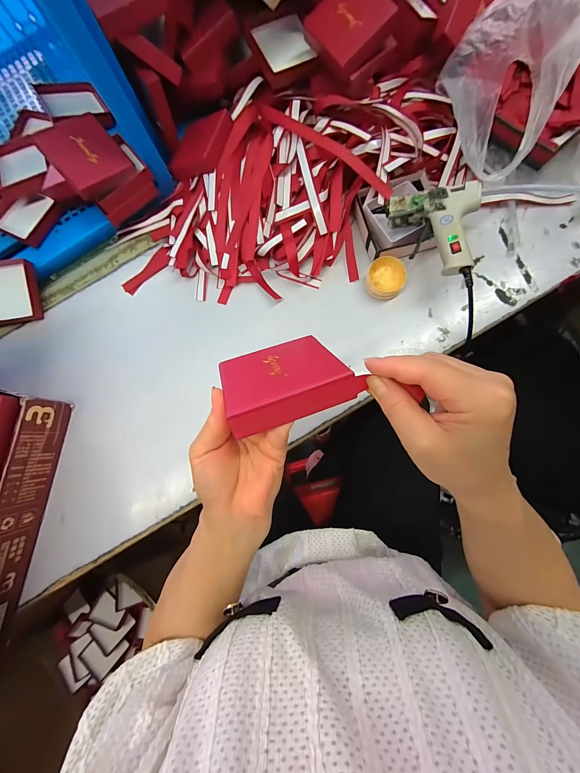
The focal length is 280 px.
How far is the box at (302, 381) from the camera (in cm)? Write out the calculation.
Edge pixels: (226, 418), (366, 375)
Physical span ≈ 11.4 cm
Span in pixels = √((366 − 226)² + (418 − 375)²) = 146 px
Distance from the camera = focal length × physical span / span in pixels = 280 × 11.4 / 146 = 21.9 cm
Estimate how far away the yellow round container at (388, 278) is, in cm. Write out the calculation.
Edge pixels: (386, 255), (386, 300)
Physical span ≈ 6.3 cm
Span in pixels = 300 − 255 = 45 px
Distance from the camera = focal length × physical span / span in pixels = 280 × 6.3 / 45 = 39.2 cm
